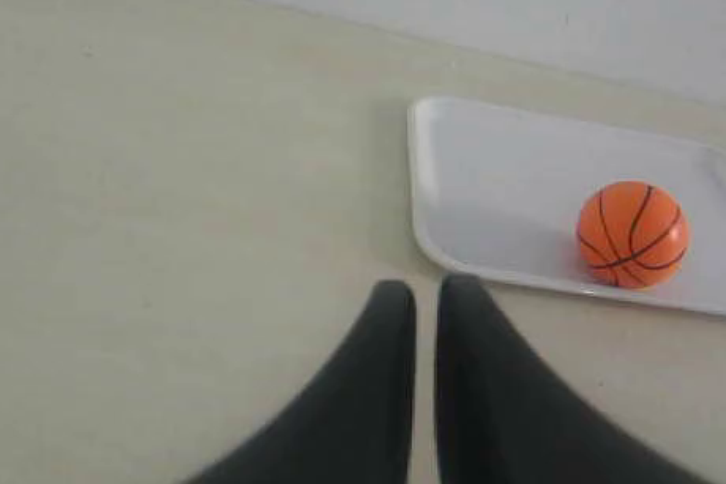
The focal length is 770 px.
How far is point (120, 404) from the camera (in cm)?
30.8
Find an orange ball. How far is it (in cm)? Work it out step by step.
Location: (633, 232)
Edge pixels: (576, 235), (688, 235)
Apparent size = 688 - 576 = 112 px
True size ≈ 5.9 cm
Depth = focal length * true size / apparent size = 770 * 5.9 / 112 = 40.6 cm
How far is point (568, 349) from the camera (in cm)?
39.2
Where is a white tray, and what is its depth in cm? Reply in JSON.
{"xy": [501, 174], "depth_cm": 51.6}
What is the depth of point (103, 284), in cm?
35.9
